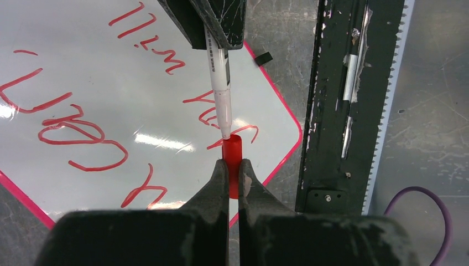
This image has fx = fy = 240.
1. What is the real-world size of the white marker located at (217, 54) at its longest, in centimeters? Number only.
5.2
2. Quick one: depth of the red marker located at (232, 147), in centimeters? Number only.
13.5
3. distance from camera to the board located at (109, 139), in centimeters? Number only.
23.3
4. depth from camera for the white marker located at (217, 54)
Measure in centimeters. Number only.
11.2
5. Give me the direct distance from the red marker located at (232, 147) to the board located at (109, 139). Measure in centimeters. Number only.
15.6
